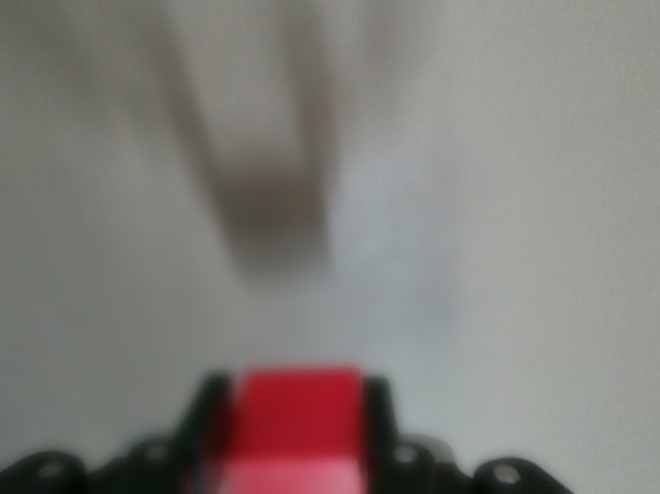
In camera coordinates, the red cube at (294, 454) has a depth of 5.2 inches.
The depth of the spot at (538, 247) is 8.5 inches.
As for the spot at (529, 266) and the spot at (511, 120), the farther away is the spot at (529, 266).
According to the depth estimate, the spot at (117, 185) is 7.9 inches from the camera.
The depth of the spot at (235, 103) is 7.3 inches.
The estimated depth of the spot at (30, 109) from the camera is 7.3 inches.
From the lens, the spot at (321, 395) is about 5.9 inches away.
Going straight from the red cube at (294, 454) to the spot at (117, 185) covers 4.6 inches.
